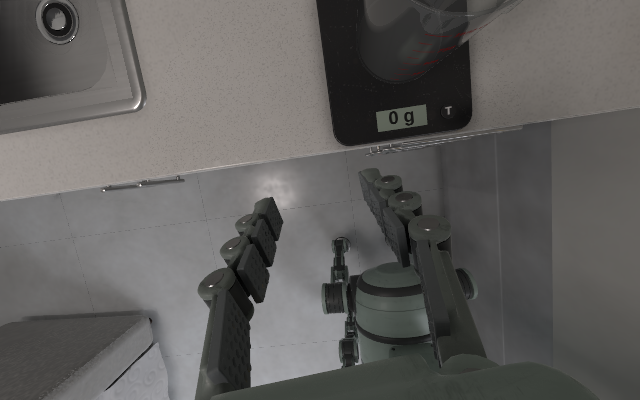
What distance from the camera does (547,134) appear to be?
597 mm

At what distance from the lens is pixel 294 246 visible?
1.29m

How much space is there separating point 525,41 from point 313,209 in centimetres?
103.8

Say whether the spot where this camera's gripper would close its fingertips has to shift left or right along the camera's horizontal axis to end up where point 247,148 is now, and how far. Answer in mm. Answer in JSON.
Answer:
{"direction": "left", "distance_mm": 99}

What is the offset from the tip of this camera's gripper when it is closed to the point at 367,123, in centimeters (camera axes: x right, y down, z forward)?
(5.9, -10.1, 14.0)

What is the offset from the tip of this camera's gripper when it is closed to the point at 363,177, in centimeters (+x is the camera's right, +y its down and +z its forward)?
(2.7, -2.0, -0.3)

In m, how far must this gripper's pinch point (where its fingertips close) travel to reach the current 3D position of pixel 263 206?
0.04

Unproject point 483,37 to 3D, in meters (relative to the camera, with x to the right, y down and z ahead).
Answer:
(0.200, -0.199, 0.286)

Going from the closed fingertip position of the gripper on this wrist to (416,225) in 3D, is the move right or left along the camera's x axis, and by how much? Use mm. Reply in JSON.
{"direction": "right", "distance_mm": 37}

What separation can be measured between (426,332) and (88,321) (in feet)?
5.62

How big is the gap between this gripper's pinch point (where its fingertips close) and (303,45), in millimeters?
251

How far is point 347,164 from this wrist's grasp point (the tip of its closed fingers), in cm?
108.8

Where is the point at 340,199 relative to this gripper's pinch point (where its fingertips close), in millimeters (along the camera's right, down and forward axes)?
(108, -9, 1089)

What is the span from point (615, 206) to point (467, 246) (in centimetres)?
61.0

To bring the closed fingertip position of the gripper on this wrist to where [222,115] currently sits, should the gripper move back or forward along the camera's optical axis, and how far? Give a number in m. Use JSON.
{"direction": "forward", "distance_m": 0.164}

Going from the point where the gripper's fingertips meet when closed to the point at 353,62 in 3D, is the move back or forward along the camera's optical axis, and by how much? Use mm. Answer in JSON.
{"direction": "forward", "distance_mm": 130}

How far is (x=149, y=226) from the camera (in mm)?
1307

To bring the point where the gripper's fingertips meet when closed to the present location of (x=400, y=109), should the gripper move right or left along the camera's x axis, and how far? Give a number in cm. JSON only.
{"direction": "right", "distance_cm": 9.8}

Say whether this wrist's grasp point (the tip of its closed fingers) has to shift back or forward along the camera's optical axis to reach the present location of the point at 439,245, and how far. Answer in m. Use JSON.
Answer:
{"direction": "back", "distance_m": 0.066}

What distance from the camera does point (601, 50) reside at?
28.2cm
